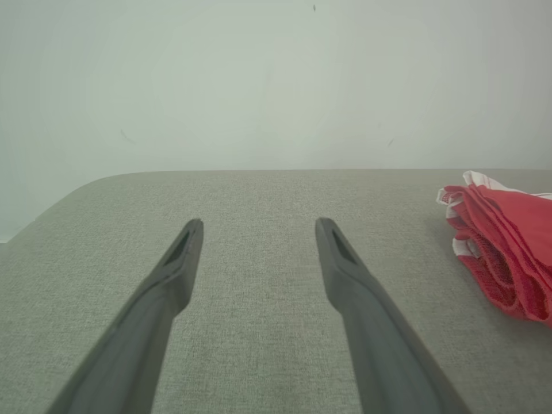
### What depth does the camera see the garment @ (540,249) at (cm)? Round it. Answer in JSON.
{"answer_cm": 21}

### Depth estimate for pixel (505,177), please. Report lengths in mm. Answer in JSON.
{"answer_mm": 457}

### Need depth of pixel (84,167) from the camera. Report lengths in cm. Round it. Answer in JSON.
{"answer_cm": 64}

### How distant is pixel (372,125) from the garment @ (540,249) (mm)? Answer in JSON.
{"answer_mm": 463}

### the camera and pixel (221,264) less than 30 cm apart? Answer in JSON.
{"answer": true}

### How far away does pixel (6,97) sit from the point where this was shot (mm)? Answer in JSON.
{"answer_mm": 564}

